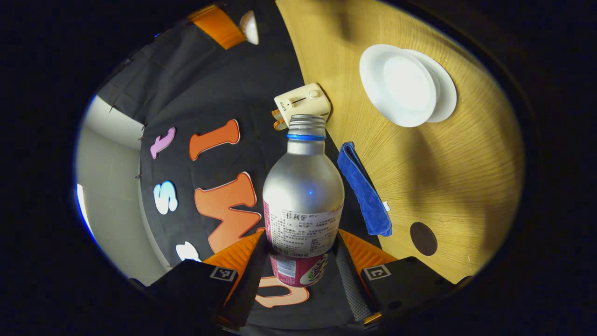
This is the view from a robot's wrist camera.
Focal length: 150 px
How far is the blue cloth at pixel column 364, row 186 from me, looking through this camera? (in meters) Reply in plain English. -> 0.429 m, roughly.
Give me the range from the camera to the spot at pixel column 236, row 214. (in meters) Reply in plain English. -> Depth: 0.554 m.
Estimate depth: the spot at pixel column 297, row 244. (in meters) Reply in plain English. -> About 0.095 m.
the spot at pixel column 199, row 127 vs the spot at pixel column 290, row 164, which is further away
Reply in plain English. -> I'd go with the spot at pixel column 199, row 127.
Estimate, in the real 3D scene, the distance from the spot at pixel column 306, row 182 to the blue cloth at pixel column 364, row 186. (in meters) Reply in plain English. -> It's about 0.396 m.
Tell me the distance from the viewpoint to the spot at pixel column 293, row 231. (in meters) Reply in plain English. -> Around 0.093 m.
